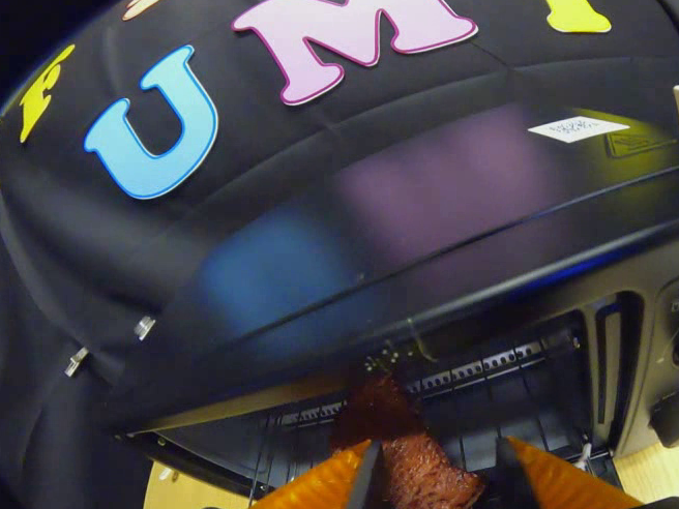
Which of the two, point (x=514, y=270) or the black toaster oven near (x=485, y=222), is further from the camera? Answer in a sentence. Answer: Between point (x=514, y=270) and the black toaster oven near (x=485, y=222), the greater distance from the camera belongs to the black toaster oven near (x=485, y=222).
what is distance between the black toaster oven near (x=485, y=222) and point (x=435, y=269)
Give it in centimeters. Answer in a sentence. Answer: The Euclidean distance from the black toaster oven near (x=485, y=222) to point (x=435, y=269) measures 2.1 cm.
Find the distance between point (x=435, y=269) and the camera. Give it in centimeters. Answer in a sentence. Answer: The estimated depth of point (x=435, y=269) from the camera is 7.7 cm.
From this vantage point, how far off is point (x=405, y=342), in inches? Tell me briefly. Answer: From the lens, point (x=405, y=342) is about 2.6 in away.
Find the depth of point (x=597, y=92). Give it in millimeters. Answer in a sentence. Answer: Relative to the camera, point (x=597, y=92) sits at a depth of 425 mm.
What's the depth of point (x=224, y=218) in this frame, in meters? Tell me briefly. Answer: The camera is separated from point (x=224, y=218) by 0.641 m.
